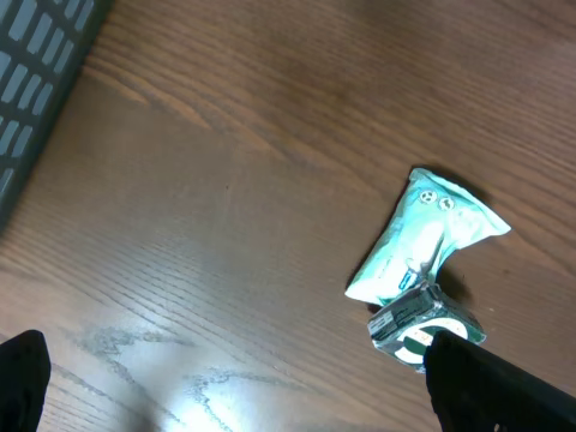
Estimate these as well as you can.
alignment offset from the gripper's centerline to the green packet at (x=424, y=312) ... right: 14.3 cm, then down: 11.9 cm
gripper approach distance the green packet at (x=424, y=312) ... 15.8 cm
